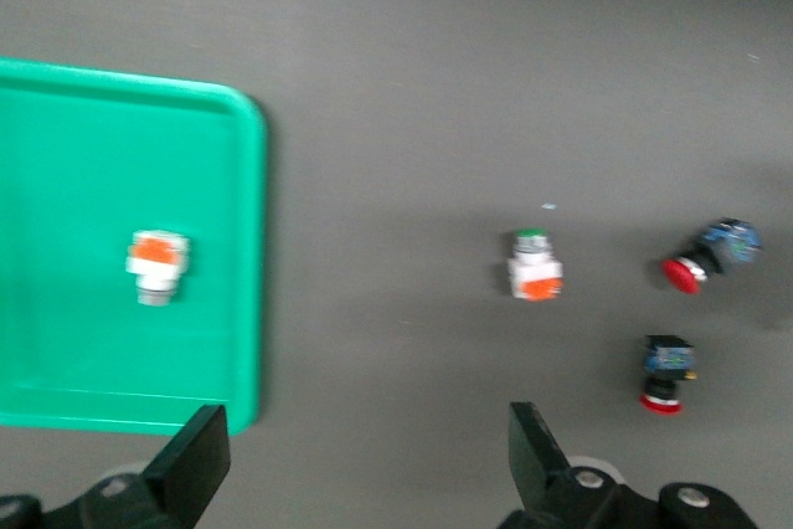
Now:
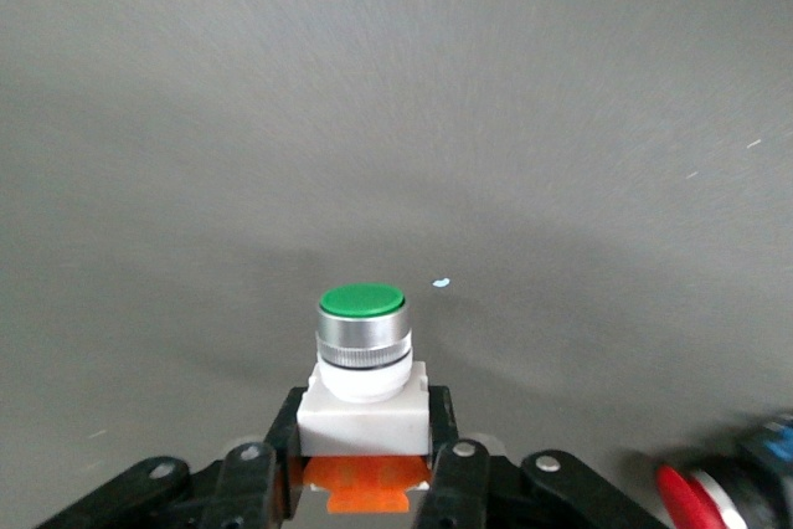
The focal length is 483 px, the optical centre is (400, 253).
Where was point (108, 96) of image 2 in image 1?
[391, 163]
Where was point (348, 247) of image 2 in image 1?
[506, 201]
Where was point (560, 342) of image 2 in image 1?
[606, 218]
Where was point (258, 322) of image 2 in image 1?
[472, 246]
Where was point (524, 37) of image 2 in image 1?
[564, 94]
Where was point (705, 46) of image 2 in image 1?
[638, 78]
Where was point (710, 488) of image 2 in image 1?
[685, 262]
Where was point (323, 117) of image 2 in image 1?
[486, 148]
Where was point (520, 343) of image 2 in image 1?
[589, 223]
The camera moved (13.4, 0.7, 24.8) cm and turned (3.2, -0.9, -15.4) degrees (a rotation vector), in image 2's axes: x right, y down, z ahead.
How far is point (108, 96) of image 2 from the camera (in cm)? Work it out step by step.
In image 1: (391, 163)
Lens distortion: small
Corrected for the turn = (391, 163) rotated by (-3.2, 0.9, 15.4) degrees = (419, 192)
Parallax in x = 419 - 108 = 311 px
Pixels from centre = 419 - 400 = 19 px
Depth = (focal length · move right - pixels from centre · move ahead) / parallax = (483 · 13.4 - 19 · 24.8) / 311 = (6472.2 - 471.2) / 311 = 6001 / 311 = 19.3 cm
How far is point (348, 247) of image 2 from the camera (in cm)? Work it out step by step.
In image 1: (506, 201)
Lens distortion: small
Corrected for the turn = (506, 201) rotated by (-3.2, 0.9, 15.4) degrees = (520, 259)
Parallax in x = 520 - 348 = 172 px
Pixels from centre = 520 - 400 = 120 px
Depth = (focal length · move right - pixels from centre · move ahead) / parallax = (483 · 13.4 - 120 · 24.8) / 172 = (6472.2 - 2976) / 172 = 3496.2 / 172 = 20.3 cm
